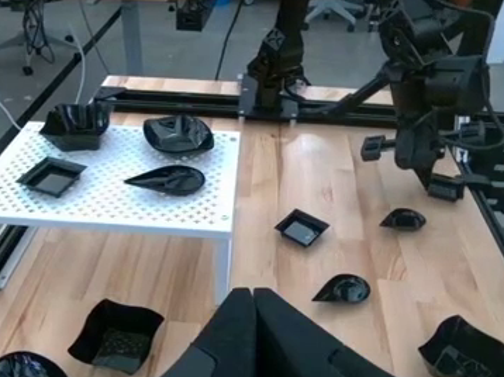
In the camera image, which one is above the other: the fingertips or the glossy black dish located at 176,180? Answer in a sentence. In the camera image, the glossy black dish located at 176,180 is above the fingertips.
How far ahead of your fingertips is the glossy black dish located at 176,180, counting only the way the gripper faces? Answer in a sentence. Looking down the gripper's axis, the fingertips are behind the glossy black dish located at 176,180 by 43.2 centimeters.
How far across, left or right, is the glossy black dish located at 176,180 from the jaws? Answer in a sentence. The arm's lateral step to align the jaws with the glossy black dish located at 176,180 is 5.5 centimeters left.
